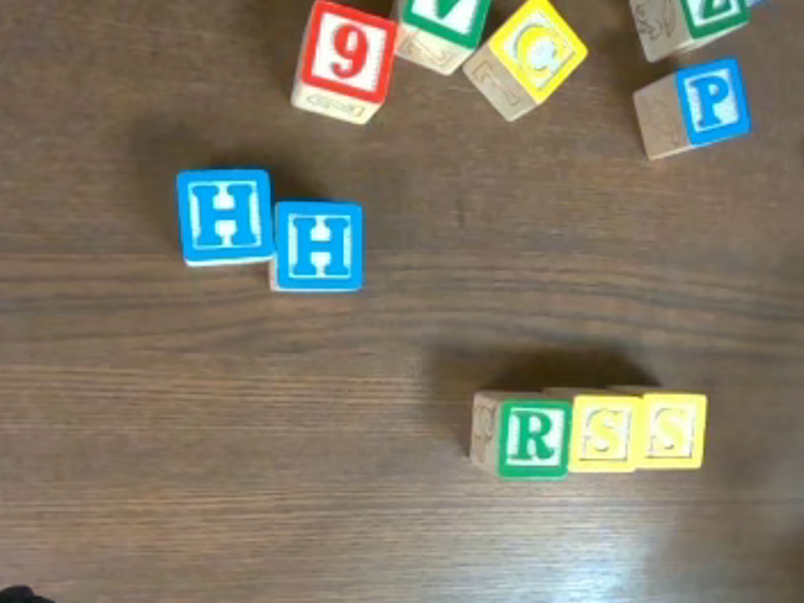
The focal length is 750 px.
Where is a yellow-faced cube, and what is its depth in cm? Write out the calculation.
Position in the image: (667, 439)
Edges: (664, 393), (664, 468)
Apparent size = 468 - 393 = 75 px
True size ~ 3.1 cm
Depth = focal length * true size / apparent size = 750 * 3.1 / 75 = 31.0 cm
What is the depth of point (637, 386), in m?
0.328
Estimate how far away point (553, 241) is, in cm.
31.9
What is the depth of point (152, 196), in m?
0.273
